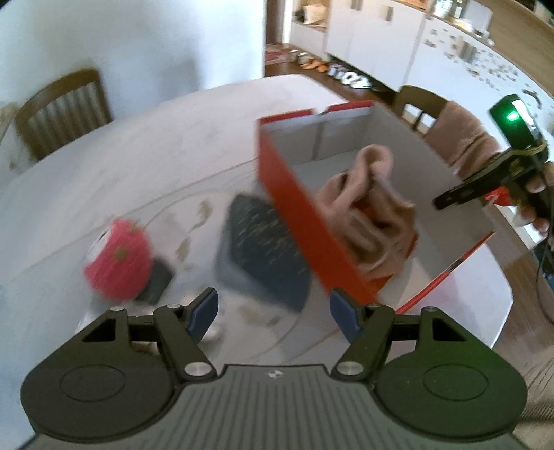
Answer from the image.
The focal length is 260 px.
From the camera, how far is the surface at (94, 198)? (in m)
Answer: About 0.362 m from the camera.
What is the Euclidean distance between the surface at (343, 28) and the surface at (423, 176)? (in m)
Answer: It comes to 2.326 m.
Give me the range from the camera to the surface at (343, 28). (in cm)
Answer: The camera is 177.2 cm from the surface at (343, 28).
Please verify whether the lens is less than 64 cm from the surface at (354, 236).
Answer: yes
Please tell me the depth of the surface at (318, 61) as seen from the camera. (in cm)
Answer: Approximately 220.3 cm.
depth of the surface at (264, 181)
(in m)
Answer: It's 0.370 m away.
